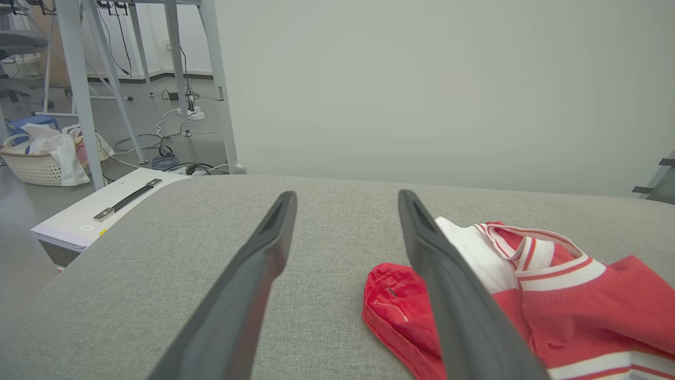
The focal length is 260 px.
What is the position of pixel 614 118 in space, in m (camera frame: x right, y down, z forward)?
(0.664, -0.149, 0.586)

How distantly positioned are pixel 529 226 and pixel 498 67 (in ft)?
1.203

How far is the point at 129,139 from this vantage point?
142.3 cm

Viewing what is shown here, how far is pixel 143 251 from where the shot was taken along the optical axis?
305mm

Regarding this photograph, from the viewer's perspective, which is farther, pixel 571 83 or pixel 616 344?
pixel 571 83

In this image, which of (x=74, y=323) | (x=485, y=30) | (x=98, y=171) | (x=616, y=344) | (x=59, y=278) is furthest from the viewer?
(x=98, y=171)

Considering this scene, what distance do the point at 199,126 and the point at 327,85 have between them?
1.432m

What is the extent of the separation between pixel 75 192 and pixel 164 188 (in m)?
0.878

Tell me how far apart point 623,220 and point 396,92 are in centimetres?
47.7

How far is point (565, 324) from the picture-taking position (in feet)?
0.607

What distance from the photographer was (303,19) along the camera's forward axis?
0.536m

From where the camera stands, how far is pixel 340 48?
560 mm

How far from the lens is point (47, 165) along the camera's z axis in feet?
3.049

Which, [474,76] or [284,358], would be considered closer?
[284,358]

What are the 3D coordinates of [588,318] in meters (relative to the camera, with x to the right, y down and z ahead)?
(0.184, 0.101, 0.178)

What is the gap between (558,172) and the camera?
0.670 m

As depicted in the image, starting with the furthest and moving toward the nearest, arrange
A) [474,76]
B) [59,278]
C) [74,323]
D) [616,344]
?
[474,76]
[59,278]
[74,323]
[616,344]

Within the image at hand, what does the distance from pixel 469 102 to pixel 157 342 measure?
2.236 ft

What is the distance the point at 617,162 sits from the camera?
64.4 cm

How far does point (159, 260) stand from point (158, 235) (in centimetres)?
5.0

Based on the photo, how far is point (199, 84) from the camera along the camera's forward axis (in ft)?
8.934

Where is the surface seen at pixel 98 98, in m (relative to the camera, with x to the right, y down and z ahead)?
(-1.949, -0.675, 2.037)

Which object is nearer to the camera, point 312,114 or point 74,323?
point 74,323
